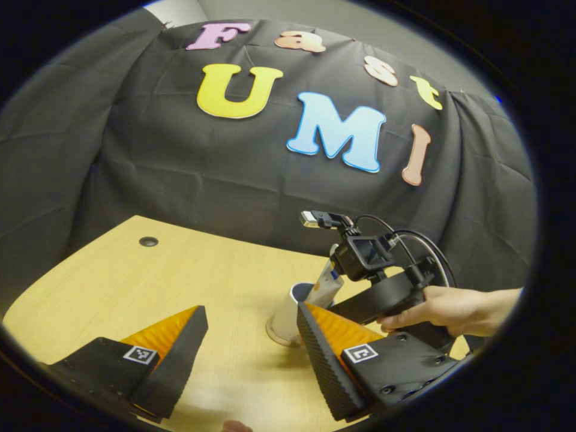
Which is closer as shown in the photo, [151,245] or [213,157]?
[151,245]

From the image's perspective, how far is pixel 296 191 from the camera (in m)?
0.808

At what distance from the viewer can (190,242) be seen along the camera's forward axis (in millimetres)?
586

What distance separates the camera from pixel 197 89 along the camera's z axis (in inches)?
24.64

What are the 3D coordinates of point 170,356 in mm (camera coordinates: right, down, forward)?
(-55, 83, 58)

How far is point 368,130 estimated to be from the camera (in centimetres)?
75.8

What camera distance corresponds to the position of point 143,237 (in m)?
0.505

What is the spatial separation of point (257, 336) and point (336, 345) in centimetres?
30.6

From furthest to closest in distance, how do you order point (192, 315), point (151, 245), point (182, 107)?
point (182, 107) → point (151, 245) → point (192, 315)

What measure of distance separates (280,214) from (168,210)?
534 mm

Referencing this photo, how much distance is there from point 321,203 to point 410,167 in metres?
0.539

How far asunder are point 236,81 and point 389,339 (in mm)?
1018

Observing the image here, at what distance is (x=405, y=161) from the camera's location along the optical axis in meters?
0.804

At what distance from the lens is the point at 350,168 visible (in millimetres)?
797

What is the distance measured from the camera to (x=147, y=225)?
595 mm

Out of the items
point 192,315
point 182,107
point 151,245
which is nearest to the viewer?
point 192,315

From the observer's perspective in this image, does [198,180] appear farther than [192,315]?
Yes

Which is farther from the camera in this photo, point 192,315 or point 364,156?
point 364,156

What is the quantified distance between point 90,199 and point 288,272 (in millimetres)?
1269

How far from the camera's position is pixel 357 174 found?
80.6 centimetres

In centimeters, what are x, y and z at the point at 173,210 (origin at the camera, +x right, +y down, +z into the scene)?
(-53.2, -3.4, 78.4)

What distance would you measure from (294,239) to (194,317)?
29.96 inches

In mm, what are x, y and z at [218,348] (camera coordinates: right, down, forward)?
(-109, 269, 248)
